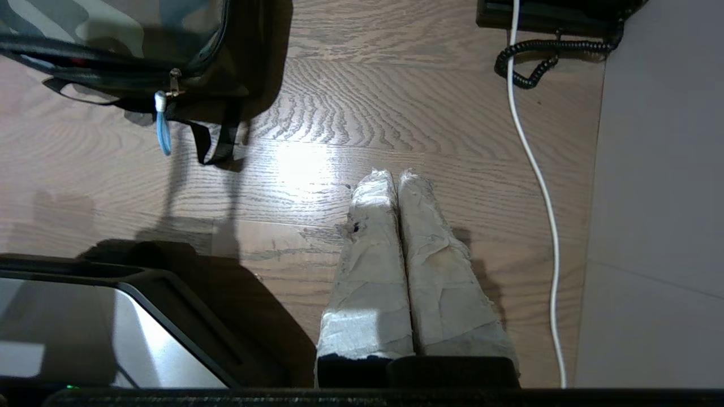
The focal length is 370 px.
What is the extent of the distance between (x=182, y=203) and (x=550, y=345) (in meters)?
0.64

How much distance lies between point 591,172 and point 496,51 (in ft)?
0.81

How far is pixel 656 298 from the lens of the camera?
0.44m

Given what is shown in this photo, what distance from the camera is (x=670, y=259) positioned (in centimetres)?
42.5

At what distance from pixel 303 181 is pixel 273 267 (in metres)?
0.15

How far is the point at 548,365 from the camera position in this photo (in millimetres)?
604

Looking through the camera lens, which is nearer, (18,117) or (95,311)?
(95,311)

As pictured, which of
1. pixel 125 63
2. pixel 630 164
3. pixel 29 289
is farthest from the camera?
pixel 630 164

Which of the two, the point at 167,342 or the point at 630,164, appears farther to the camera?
the point at 630,164

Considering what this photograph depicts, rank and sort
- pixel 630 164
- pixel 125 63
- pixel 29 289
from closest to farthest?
pixel 29 289
pixel 125 63
pixel 630 164

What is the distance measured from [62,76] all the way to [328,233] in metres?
0.39

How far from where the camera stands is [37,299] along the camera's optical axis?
0.33 m

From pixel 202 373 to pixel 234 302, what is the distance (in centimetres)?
25.7

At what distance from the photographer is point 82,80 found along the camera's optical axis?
1.375ft

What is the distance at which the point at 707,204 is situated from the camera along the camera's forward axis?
385mm

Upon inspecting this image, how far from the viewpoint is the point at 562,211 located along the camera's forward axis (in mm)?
585

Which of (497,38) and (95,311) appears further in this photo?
(497,38)

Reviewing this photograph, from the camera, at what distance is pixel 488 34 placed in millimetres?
577

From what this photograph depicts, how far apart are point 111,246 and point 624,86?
758mm

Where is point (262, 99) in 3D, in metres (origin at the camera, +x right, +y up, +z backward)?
(-0.161, 0.169, -0.578)

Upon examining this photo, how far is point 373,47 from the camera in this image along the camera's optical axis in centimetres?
57.8

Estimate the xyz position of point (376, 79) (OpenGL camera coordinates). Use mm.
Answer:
(20, 202, -580)

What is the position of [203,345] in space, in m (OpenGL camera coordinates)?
(-0.156, -0.136, -0.353)
